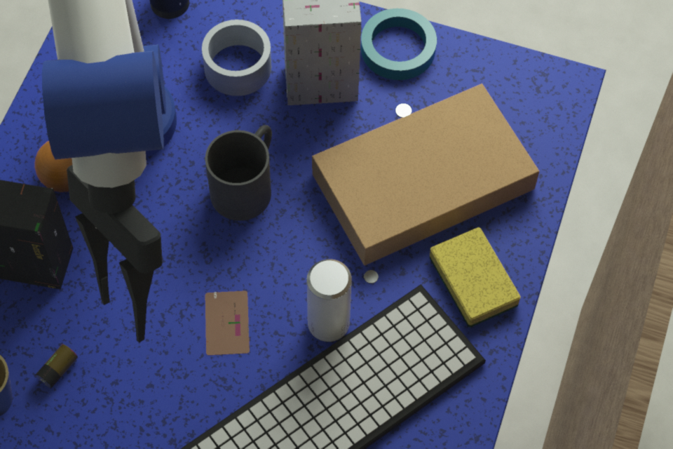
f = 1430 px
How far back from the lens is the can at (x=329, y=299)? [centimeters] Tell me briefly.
Close to 169 centimetres.

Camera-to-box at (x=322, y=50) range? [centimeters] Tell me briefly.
Depth: 186 centimetres.

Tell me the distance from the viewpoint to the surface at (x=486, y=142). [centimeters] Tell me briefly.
About 188 centimetres from the camera.

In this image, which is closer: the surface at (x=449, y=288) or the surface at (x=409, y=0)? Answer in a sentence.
That would be the surface at (x=449, y=288).

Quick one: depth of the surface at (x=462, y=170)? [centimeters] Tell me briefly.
Around 186 centimetres.

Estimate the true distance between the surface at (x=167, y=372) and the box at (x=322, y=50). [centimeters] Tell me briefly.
Straight line: 46 centimetres.

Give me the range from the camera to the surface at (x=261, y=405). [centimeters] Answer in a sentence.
I'd estimate 174 centimetres.

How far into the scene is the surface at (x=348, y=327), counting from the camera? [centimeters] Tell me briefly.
Roughly 180 centimetres.

